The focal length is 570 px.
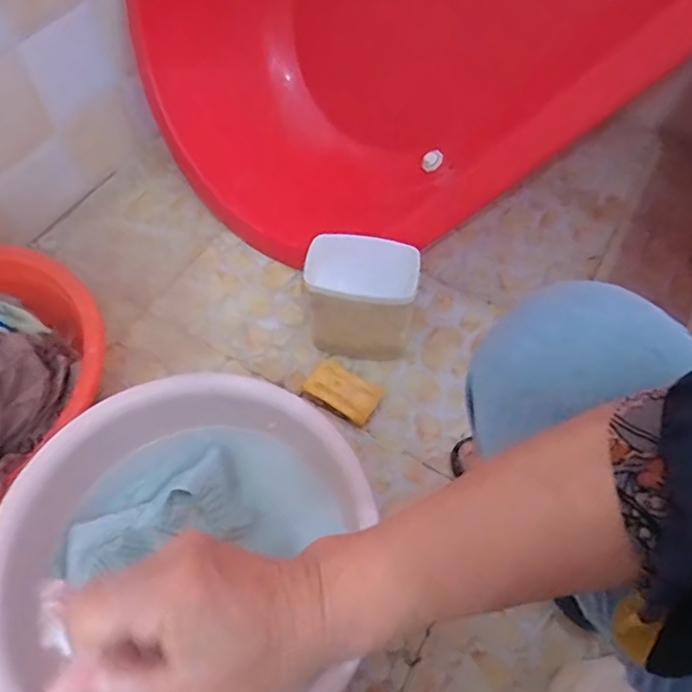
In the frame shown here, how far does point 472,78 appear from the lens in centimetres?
87.0

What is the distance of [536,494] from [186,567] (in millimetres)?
160

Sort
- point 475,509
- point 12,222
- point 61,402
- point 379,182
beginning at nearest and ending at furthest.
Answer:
point 475,509
point 61,402
point 12,222
point 379,182

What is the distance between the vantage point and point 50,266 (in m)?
0.771

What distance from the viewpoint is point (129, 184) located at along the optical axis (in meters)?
1.022

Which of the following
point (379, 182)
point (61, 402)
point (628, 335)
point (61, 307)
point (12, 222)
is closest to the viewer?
point (628, 335)

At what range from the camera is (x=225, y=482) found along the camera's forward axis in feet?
2.214

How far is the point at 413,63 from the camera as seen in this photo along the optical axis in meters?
0.880

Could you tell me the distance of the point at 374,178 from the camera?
104.5 cm

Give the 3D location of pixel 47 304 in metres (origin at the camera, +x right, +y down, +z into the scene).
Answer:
(-0.412, -0.057, 0.784)

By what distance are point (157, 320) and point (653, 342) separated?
0.730 m

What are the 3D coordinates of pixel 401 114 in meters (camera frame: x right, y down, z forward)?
(0.094, -0.396, 0.974)

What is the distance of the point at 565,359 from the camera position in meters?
0.320

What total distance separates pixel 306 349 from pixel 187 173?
1.256 feet

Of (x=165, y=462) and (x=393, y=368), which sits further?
(x=393, y=368)

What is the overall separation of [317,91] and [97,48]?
0.359 metres

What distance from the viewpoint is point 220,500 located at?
666mm

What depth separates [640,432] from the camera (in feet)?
0.826

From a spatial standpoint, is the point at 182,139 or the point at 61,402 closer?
the point at 61,402

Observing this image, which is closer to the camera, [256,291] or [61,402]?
[61,402]

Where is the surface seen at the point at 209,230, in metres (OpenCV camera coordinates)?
(-0.233, -0.197, 0.971)

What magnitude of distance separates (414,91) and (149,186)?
490 mm

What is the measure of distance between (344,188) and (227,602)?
0.936 metres
